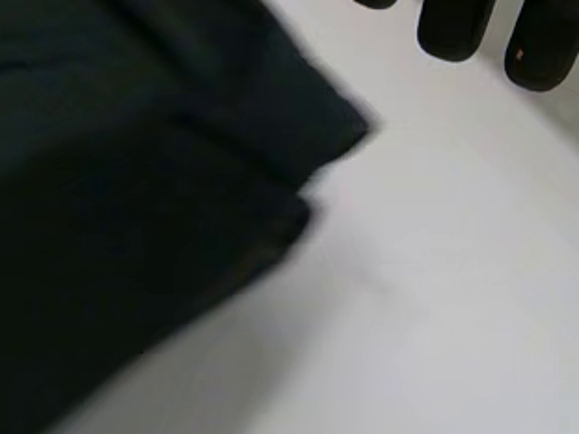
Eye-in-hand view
Question: how far is the spot at pixel (194, 425) from the spot at pixel (317, 194) in real life
[millimeters] Digits only.
Answer: 145

Question: how far is the spot at pixel (380, 47) from the spot at pixel (179, 369) in real life
[millimeters] Digits only.
Answer: 336

Question: how far is the spot at pixel (287, 410) from the spot at pixel (542, 148) in real life
[millimeters] Digits only.
Answer: 412

Question: distance camera the spot at pixel (287, 410)
[millimeters] Digits only.
Answer: 246

Question: What's the camera's distance to the spot at pixel (194, 425) in millimeters? Digits only.
Answer: 220

Question: Depth to the spot at pixel (179, 369), please. [millimeters] Digits only.
Answer: 229

Question: depth of the spot at pixel (542, 148)
[millimeters] Digits only.
Answer: 586

Question: At what distance from the camera does the spot at pixel (566, 136) appear in millimeters? Digits only.
Answer: 649

